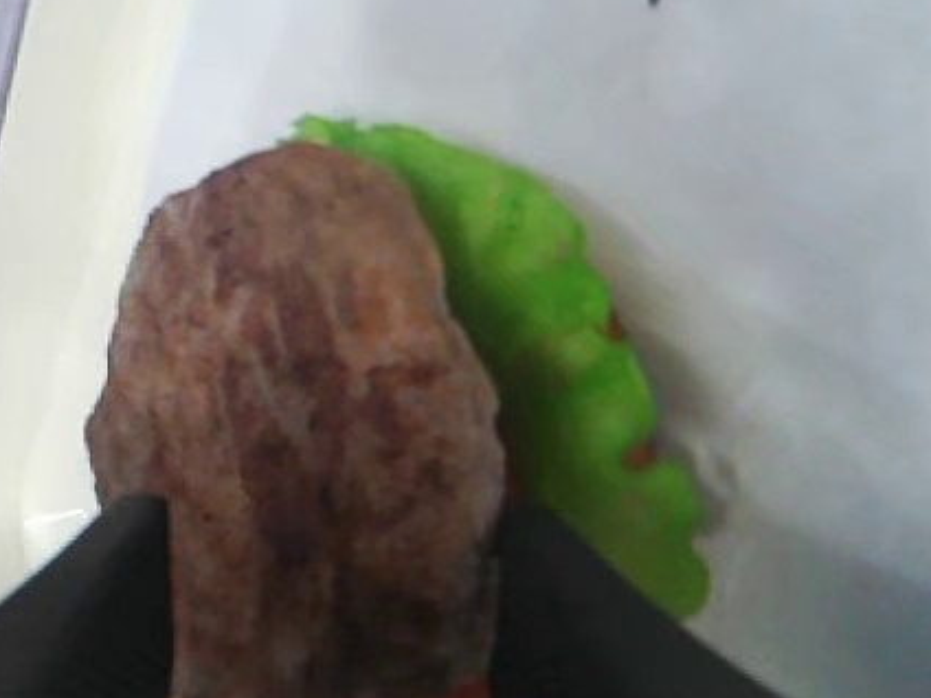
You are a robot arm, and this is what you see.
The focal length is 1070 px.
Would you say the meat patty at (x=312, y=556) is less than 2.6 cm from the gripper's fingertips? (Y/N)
Y.

